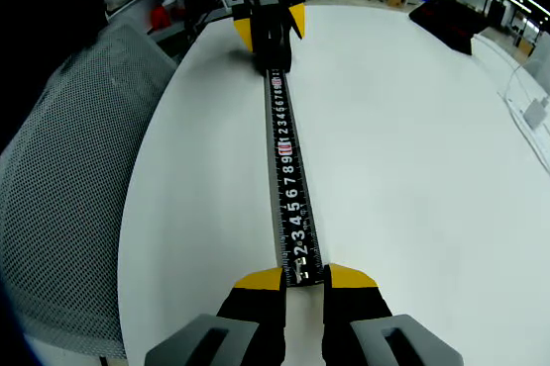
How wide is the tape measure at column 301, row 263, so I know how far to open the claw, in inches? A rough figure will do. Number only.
1

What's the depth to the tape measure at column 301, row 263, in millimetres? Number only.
117

